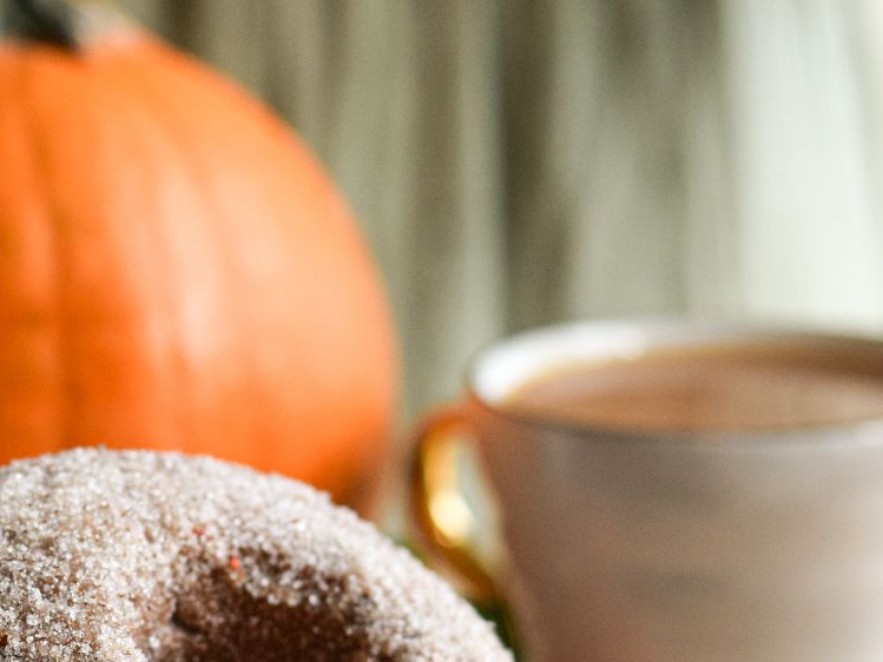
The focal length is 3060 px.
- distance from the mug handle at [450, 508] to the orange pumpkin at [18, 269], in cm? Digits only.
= 9.0
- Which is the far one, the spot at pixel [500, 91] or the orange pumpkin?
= spot at pixel [500, 91]
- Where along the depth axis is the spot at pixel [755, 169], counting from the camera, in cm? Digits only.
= 74.6
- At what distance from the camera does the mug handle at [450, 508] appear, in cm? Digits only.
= 56.1
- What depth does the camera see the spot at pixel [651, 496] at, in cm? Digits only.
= 49.4
